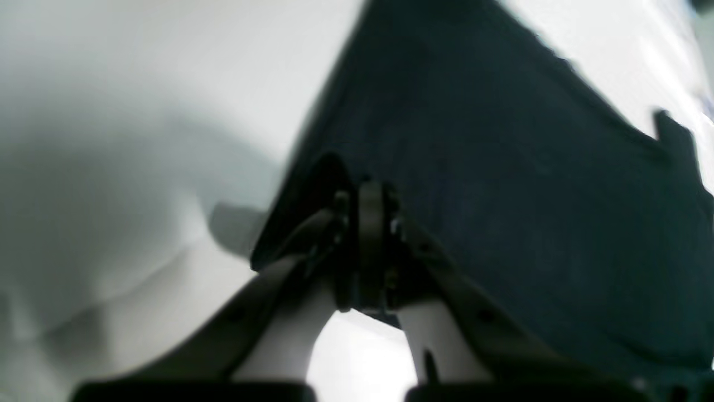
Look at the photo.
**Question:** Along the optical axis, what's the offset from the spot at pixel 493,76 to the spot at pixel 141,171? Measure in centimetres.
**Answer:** around -12.9 cm

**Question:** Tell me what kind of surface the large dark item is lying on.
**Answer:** A white surface

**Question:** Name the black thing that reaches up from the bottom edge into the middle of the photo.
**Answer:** A robot gripper

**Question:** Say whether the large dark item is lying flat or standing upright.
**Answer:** Lying flat

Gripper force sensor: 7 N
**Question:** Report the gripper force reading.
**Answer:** The gripper force sensor reads 7 N.

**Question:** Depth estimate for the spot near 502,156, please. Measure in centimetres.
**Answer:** around 26.6 cm

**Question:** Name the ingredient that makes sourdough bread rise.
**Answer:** Sourdough starter (wild yeast)

